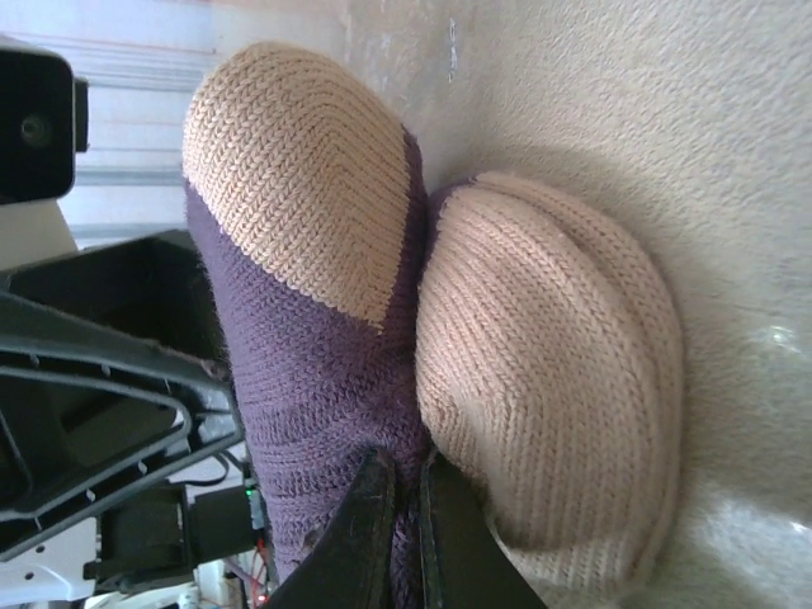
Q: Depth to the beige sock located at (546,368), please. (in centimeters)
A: Looks like 6.6cm.
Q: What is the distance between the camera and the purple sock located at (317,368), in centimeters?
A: It's roughly 8.0cm from the lens.
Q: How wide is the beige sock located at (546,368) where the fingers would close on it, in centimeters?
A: Probably around 3.7cm.
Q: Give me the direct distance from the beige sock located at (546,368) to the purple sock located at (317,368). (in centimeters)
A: That's roughly 3.6cm.
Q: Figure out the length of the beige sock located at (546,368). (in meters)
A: My estimate is 0.057m.
